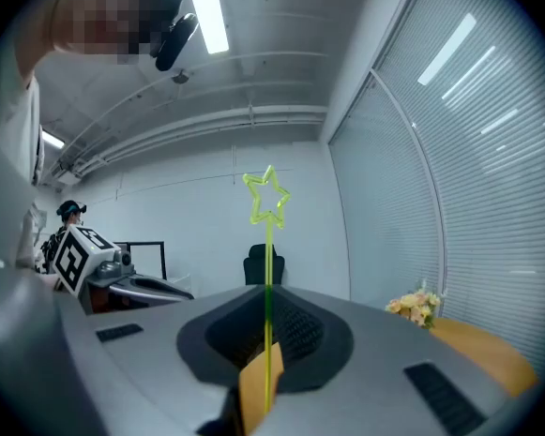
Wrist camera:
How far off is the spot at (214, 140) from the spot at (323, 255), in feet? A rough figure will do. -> 8
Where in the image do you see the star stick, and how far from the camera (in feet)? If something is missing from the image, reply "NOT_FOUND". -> (267, 199), 6 feet
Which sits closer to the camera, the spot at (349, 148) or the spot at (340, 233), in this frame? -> spot at (349, 148)
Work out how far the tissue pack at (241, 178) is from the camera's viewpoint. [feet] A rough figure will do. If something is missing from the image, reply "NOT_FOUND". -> NOT_FOUND
